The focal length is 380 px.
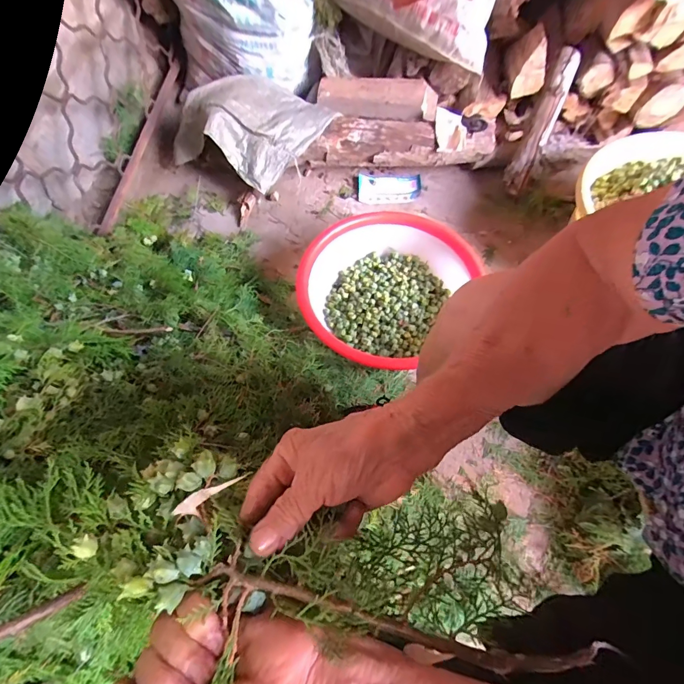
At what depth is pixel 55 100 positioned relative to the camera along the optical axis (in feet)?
2.504

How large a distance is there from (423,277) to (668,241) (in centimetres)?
62.3

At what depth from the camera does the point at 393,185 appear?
986mm

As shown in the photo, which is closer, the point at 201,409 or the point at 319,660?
the point at 319,660

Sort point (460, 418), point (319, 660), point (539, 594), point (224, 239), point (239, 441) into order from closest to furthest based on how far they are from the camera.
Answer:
point (319, 660) < point (460, 418) < point (239, 441) < point (539, 594) < point (224, 239)

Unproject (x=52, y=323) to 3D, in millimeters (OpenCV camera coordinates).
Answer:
(-418, -27, 543)

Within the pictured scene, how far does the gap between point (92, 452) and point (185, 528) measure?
0.706 ft

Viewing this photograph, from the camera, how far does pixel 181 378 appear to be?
0.521 m

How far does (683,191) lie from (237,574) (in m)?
0.341

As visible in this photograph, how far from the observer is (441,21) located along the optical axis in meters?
0.785

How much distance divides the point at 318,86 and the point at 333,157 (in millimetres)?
197

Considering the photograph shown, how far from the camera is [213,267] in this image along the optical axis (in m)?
0.837

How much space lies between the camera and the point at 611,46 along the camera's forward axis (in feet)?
2.793

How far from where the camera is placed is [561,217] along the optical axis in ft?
2.935

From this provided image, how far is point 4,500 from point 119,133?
3.231ft

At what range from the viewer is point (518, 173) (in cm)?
90.8

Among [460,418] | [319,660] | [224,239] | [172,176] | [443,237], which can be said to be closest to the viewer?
[319,660]

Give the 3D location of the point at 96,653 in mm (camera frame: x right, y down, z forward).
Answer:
(-212, 268, 324)

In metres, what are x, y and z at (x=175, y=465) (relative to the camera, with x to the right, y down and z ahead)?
(-0.114, 0.084, 0.258)

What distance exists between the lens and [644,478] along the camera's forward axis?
1.079ft

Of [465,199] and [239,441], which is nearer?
[239,441]

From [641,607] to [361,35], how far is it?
1.240 metres

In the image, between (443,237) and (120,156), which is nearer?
(443,237)
